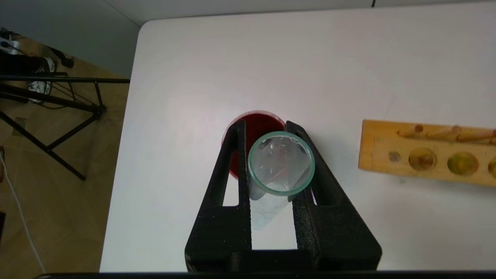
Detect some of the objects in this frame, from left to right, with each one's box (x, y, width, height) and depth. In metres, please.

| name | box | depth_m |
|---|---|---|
| red cup | [228, 110, 57, 69] | 0.299 |
| wooden test tube rack | [359, 120, 137, 67] | 0.223 |

